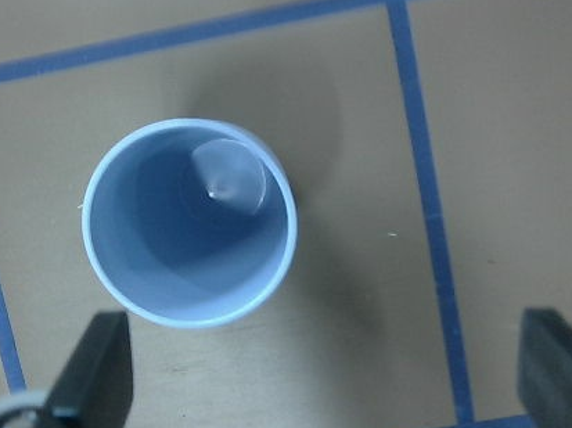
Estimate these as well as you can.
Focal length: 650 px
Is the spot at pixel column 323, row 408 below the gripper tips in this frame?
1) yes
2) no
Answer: 1)
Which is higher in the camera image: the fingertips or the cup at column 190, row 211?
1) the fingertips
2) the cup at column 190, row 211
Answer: 2)
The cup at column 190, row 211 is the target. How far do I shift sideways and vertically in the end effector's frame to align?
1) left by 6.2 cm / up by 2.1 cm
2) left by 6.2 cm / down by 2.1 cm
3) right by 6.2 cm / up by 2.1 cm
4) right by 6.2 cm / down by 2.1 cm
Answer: 2)
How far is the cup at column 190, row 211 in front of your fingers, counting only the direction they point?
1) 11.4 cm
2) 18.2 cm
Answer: 2)
